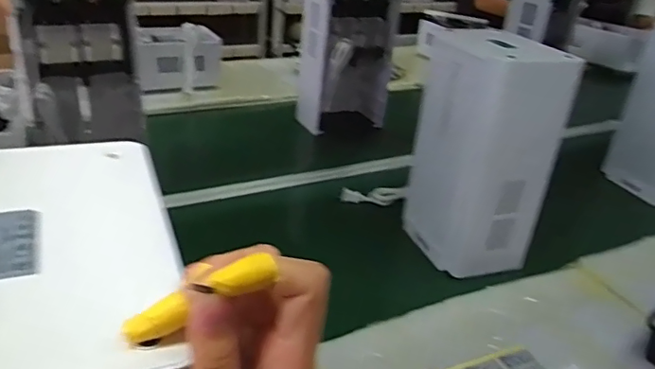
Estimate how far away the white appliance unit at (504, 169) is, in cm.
84.9
